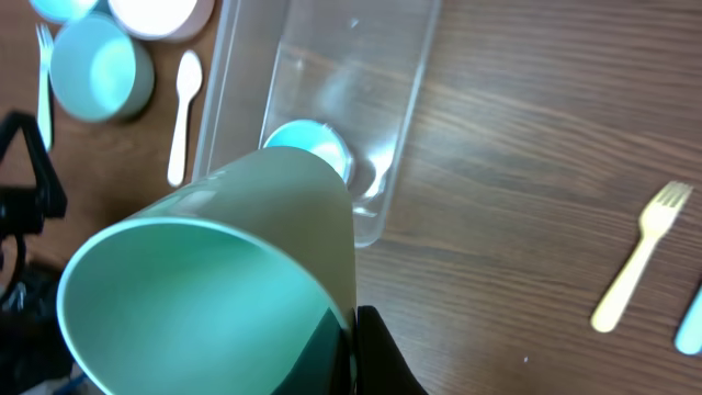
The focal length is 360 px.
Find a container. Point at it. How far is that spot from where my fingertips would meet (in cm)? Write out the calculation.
Where the fingertips would meet: pixel (347, 326), depth: about 9.5 cm
Container: pixel (320, 59), depth: about 40.2 cm
Forward = object depth - fingertip depth = 40.2 - 9.5 = 30.7 cm
Right of the fingertips: about -3.0 cm
Down from the fingertips: about -18.9 cm
Straight-line distance = sqrt(forward^2 + right^2 + down^2) = sqrt(30.7^2 + (-3.0)^2 + (-18.9)^2) = 36.2 cm
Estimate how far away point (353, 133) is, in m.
0.399
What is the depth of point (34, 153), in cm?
28.9
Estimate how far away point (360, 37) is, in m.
0.391
